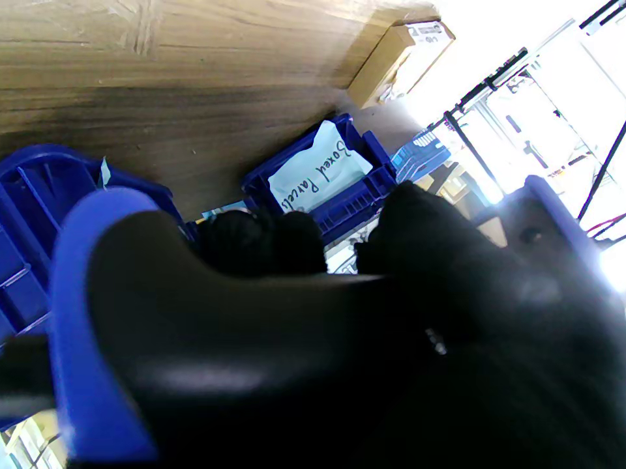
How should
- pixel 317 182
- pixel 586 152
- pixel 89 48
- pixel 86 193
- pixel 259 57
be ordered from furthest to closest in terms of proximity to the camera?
pixel 586 152 > pixel 317 182 > pixel 259 57 > pixel 86 193 > pixel 89 48

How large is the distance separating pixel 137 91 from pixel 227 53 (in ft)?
0.260

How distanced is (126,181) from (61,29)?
14.4 centimetres

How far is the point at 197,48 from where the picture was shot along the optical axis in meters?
0.261

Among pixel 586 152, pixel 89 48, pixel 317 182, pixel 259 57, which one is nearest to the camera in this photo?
pixel 89 48

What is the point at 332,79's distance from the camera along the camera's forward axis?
0.439 m

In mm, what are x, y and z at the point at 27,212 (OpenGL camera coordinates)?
(-164, 13, -191)

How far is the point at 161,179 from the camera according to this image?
39.4cm

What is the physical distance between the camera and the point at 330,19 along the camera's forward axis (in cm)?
33.7

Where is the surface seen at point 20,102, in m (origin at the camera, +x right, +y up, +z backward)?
(-0.181, 0.082, -0.205)

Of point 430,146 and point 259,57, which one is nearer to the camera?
point 259,57

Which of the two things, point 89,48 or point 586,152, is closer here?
point 89,48

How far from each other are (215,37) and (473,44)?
1.907ft

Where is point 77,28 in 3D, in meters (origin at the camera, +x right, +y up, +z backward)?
(-0.135, 0.118, -0.190)

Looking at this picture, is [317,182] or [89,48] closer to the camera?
[89,48]

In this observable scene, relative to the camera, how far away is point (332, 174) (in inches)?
20.06

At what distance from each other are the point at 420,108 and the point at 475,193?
429mm

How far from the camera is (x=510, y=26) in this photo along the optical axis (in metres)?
0.717

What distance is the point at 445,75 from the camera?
0.736 m

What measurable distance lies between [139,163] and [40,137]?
4.23 inches

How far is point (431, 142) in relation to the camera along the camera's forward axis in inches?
45.46

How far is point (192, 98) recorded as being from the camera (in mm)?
307

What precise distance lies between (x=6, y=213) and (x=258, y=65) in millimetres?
239
